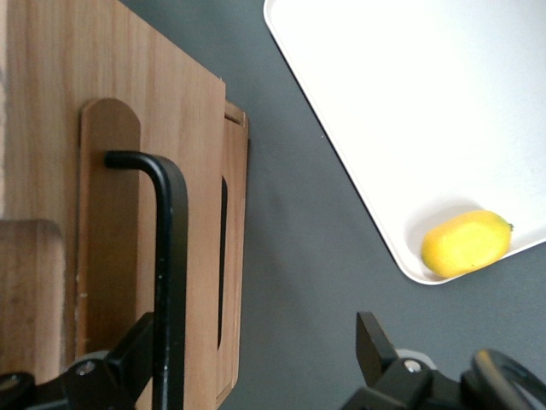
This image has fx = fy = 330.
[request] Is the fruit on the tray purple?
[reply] No, the fruit on the tray is yellow.
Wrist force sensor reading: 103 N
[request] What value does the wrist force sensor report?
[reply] 103 N
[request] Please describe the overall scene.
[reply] The view looks down on a grey surface with a wooden structure on the left that has a curved black bar attached to it. A white tray holding a yellow fruit occupies the upper right. Black gripper parts are visible along the bottom edge.
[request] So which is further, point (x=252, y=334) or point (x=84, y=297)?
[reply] point (x=252, y=334)
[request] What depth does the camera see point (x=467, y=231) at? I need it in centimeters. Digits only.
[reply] 30.0
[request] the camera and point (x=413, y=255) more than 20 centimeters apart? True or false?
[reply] true
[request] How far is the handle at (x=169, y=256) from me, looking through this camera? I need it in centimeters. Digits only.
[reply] 11.9
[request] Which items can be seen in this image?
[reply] The image shows a wooden structure, a black bar handle, a white tray, a yellow fruit, a grey surface and black gripper parts.
